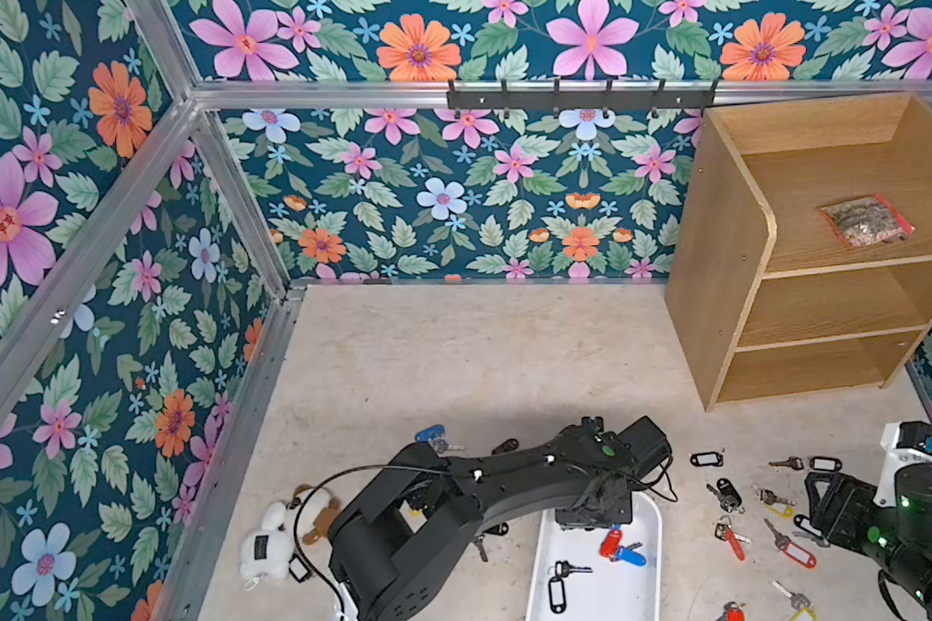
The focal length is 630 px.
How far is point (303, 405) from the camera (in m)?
1.054
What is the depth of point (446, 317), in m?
1.175
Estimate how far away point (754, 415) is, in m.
1.037
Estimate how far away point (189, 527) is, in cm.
97.4
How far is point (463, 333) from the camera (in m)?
1.154
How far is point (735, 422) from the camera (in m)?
1.031
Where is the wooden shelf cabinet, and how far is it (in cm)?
(761, 292), 82.3 cm
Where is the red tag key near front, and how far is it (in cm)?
(733, 610), 84.3 cm
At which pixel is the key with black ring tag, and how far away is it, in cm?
(729, 499), 93.8 cm
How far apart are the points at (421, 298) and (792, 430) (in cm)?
70.8
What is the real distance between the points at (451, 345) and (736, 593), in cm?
61.6
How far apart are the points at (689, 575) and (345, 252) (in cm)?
84.2
